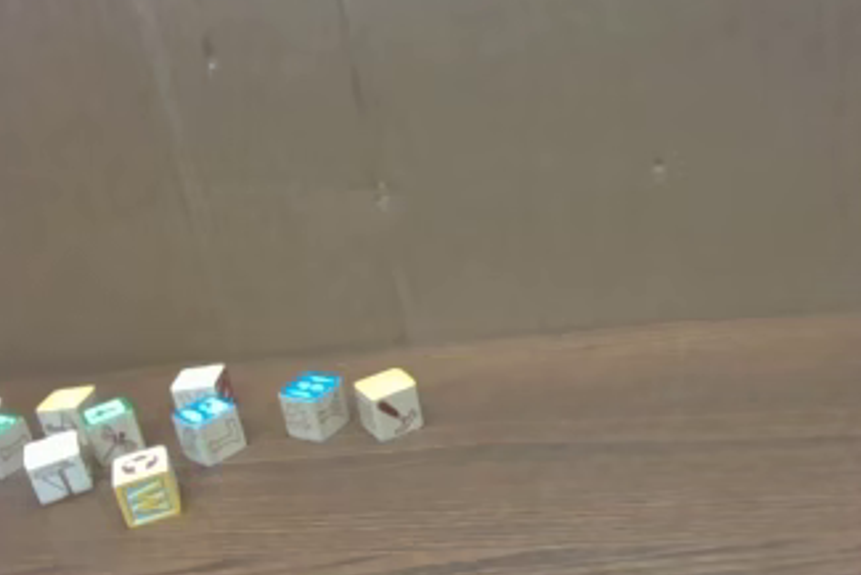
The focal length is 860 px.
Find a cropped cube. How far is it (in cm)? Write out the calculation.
Location: (390, 414)
Edges: (378, 373), (398, 436)
Size in the image = sqrt((398 - 378)^2 + (436 - 373)^2) = 66 px
True size: about 4.1 cm
Depth = focal length * true size / size in the image = 860 * 4.1 / 66 = 53.4 cm
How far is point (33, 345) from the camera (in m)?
0.73
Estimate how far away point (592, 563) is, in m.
0.39
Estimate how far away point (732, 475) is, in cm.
43.8
